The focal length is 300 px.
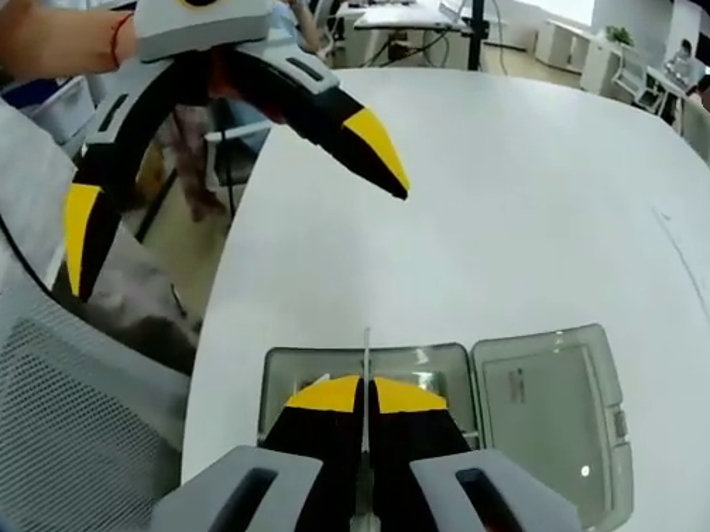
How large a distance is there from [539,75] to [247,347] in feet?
13.385

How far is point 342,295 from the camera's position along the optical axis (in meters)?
0.235

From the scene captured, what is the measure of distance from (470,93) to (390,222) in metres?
0.377

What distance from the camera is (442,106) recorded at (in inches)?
16.58

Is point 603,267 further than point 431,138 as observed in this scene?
No

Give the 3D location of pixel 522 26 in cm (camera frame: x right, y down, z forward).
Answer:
(254.7, -361.9, 288.5)

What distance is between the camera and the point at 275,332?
0.219 metres

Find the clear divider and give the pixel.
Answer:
[366,349]

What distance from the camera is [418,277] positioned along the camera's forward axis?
24.0cm

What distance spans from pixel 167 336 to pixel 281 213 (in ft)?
0.644

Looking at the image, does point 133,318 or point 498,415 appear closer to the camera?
point 498,415

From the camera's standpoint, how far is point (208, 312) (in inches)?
9.12

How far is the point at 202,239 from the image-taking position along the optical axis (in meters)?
1.257

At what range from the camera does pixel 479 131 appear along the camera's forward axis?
370 millimetres

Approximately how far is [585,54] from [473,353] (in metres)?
4.830

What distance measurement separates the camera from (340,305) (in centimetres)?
23.0

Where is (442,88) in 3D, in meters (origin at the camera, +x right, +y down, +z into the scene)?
(0.163, -0.331, 0.470)

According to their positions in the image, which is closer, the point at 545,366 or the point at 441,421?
the point at 441,421
